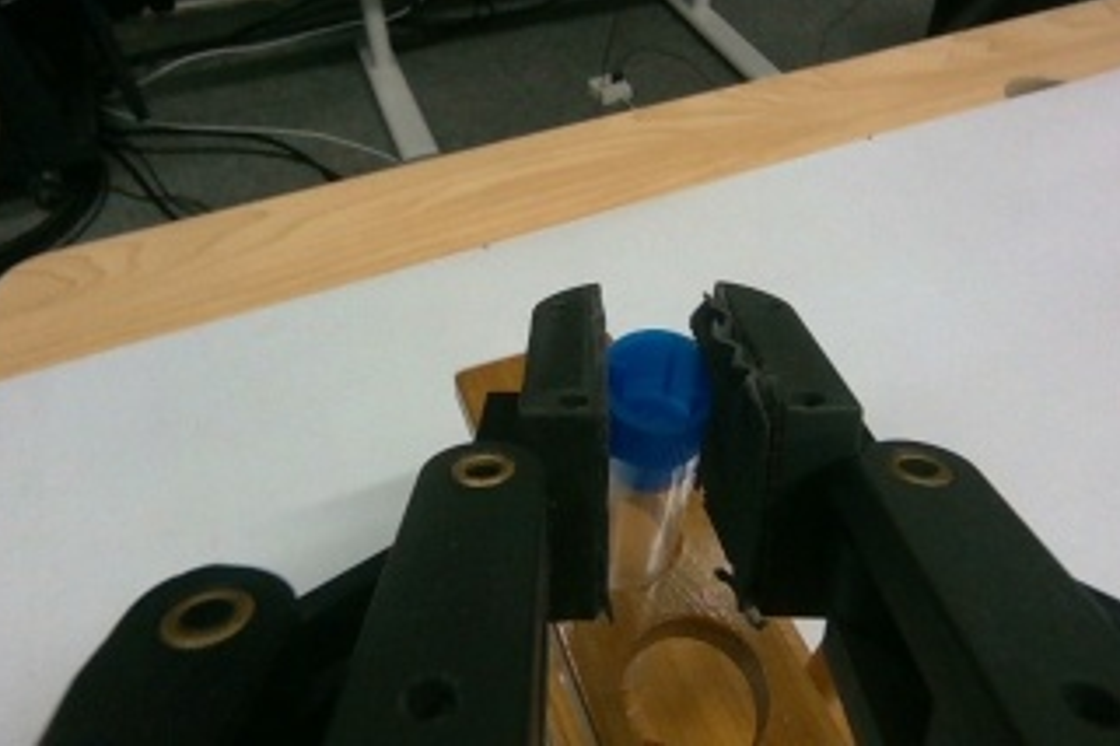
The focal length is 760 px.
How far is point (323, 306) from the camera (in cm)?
29.4
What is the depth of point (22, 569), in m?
0.22
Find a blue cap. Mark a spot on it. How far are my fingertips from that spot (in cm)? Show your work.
Where the fingertips would meet: pixel (649, 377), depth ~ 11.4 cm
Blue cap: pixel (659, 373), depth ~ 9.3 cm
Forward = object depth - fingertip depth = 9.3 - 11.4 = -2.1 cm
Right of the fingertips ~ 0.0 cm
Down from the fingertips ~ -0.2 cm
Straight-line distance = sqrt(forward**2 + right**2 + down**2) = sqrt((-2.1)**2 + 0.0**2 + (-0.2)**2) = 2.1 cm
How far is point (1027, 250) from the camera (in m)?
0.32
